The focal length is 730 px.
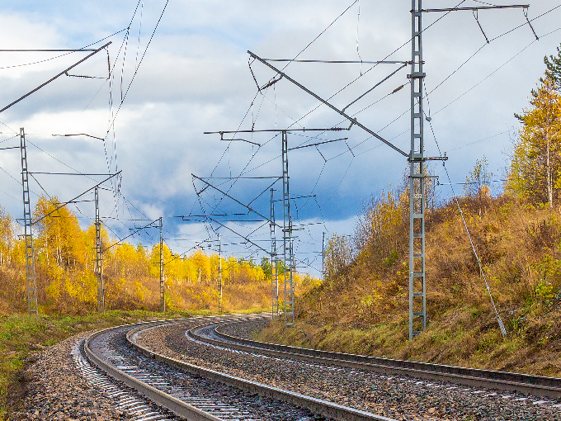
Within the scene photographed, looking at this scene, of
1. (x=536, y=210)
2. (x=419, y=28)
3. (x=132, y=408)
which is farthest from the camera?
(x=536, y=210)

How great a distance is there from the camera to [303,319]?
37.3 meters

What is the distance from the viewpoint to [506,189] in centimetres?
4507

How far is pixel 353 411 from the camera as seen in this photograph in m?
10.3

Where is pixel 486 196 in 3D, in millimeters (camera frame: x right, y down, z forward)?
(11560, -812, 41022)

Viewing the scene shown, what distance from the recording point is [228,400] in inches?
521

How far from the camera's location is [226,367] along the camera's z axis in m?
19.8

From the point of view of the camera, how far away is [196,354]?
24617 millimetres

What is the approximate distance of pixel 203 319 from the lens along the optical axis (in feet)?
201

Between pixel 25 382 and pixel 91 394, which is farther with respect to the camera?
pixel 25 382

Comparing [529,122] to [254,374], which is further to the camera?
[529,122]

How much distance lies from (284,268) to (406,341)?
84.2 feet

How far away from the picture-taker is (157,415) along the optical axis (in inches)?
461

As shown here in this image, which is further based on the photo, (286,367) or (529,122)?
(529,122)

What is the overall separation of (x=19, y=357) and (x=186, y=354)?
19.7ft

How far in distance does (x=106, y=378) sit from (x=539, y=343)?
33.0 feet

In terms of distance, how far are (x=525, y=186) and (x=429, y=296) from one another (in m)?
24.9

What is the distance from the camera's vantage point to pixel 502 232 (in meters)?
26.1

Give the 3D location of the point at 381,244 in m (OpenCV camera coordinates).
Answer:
(5.28, 1.73, 38.38)

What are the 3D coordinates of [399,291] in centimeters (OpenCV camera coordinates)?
(456, 306, 2824)

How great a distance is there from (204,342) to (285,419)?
20524 millimetres

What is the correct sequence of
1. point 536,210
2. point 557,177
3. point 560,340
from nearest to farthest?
point 560,340 < point 536,210 < point 557,177

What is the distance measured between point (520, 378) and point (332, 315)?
62.7ft
